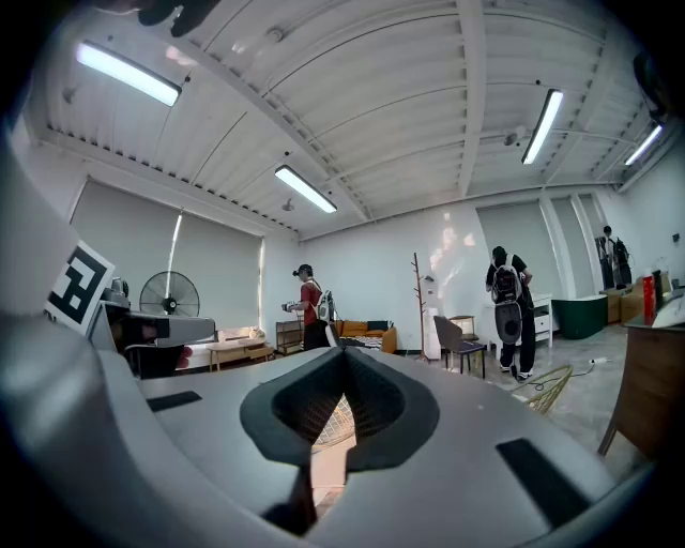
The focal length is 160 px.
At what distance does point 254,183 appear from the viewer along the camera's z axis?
7.344 feet

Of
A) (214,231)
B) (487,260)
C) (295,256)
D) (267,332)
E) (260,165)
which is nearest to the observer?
(260,165)

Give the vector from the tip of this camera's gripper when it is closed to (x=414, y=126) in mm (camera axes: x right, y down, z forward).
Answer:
(823, -1676, 1333)

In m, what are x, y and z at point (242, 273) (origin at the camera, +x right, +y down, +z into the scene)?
(-2.080, 0.134, 3.002)

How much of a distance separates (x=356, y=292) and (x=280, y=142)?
9.471 feet

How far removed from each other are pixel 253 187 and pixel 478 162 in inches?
143.48

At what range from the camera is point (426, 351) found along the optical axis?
2.250 m

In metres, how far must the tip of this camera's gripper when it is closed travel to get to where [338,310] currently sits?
3.503

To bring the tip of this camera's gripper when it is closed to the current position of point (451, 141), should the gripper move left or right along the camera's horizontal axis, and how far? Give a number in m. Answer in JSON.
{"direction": "right", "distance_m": 1.316}

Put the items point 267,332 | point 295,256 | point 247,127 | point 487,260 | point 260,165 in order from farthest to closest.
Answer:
point 295,256
point 267,332
point 487,260
point 260,165
point 247,127

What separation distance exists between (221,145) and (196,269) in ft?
6.694

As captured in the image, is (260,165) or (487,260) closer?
(260,165)

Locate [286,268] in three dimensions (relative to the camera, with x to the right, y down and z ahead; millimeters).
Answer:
(-1411, 28, 3828)

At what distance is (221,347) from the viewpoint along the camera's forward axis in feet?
6.165

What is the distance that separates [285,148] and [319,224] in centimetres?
220.9

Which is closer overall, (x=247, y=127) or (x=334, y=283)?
(x=247, y=127)

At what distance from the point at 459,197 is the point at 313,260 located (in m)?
3.502

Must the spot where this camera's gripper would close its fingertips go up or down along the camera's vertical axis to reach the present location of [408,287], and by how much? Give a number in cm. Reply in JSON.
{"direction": "down", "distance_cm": 32.6}

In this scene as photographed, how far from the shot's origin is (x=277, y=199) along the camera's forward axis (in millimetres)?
2750

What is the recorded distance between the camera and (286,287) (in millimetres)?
3732

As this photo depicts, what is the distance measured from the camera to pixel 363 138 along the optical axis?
1.645m

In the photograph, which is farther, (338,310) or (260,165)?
(338,310)

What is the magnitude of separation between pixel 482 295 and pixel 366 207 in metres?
2.696

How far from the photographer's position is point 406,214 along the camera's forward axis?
311.6cm

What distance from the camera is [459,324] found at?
2.043 metres

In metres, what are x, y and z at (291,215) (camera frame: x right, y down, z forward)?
(-1.144, -1.120, 3.360)

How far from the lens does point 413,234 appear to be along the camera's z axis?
298.1 centimetres
